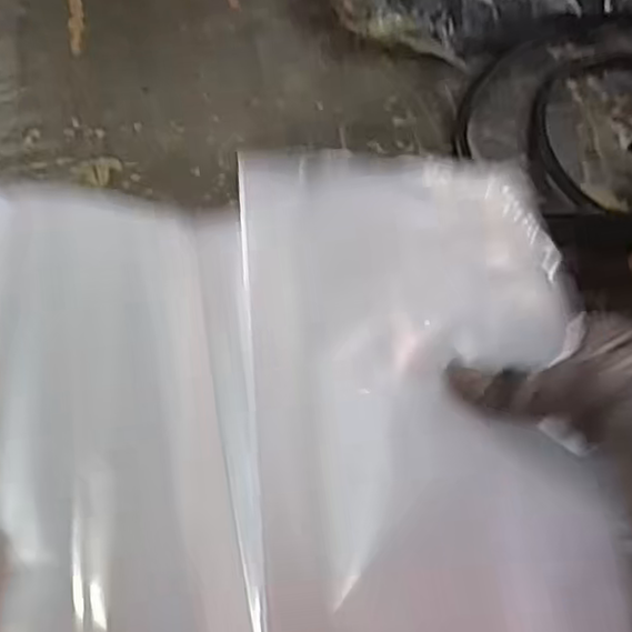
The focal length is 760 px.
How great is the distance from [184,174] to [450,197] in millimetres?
181

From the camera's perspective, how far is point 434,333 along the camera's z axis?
36.1 cm

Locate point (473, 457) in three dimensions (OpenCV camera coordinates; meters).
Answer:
(0.066, 0.060, 0.346)

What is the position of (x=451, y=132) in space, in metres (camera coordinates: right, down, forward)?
(0.091, -0.128, 0.528)

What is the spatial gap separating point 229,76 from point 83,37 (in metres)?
0.110

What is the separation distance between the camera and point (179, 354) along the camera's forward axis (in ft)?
1.230

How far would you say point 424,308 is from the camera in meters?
0.367

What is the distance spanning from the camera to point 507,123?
54.5 centimetres

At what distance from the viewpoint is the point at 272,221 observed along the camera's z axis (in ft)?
1.268

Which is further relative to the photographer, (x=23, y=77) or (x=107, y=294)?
(x=23, y=77)

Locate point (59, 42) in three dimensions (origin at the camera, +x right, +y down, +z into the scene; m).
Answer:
(-0.185, -0.197, 0.516)

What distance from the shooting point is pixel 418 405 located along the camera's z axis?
1.155 feet

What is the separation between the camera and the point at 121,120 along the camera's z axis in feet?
1.622

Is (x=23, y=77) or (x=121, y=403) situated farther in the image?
(x=23, y=77)

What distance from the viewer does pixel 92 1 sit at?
540 millimetres

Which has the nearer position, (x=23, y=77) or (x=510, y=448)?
(x=510, y=448)

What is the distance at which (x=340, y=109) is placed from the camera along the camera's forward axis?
525 mm

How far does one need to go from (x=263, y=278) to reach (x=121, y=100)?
211 mm

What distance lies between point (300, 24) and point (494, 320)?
1.016 ft

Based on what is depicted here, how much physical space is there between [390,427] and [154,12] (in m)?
0.368
